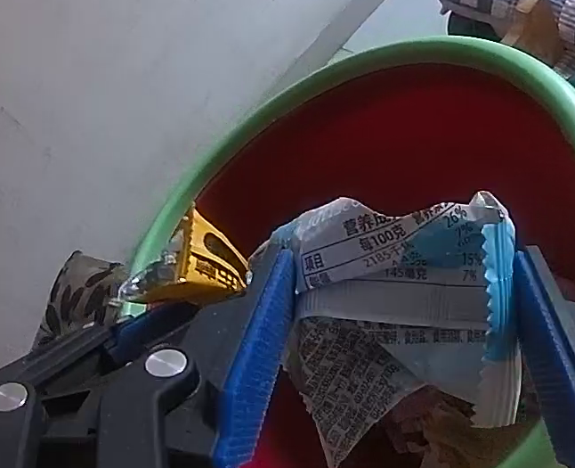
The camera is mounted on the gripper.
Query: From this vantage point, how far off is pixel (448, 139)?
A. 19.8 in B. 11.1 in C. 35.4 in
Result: B
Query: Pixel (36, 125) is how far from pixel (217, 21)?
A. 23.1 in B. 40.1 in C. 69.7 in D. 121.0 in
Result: A
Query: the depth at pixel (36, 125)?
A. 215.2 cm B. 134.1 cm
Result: B
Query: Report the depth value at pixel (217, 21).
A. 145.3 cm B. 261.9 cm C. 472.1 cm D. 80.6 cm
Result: A
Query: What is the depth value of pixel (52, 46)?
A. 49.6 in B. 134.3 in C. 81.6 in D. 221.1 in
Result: A
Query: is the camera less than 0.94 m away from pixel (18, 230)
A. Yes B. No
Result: B
